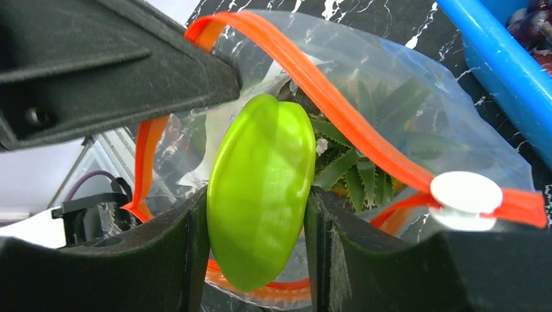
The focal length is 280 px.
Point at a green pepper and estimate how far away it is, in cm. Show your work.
Pixel: (263, 167)
Edges: (236, 287), (279, 102)
Apparent span = sqrt((279 - 236)^2 + (287 - 102)^2) = 190 px
Physical span ≈ 8.9 cm
Depth = focal length * physical span / apparent span = 280 * 8.9 / 190 = 13.1 cm
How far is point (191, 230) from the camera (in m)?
0.098
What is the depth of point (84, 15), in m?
0.094
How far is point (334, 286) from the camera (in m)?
0.083
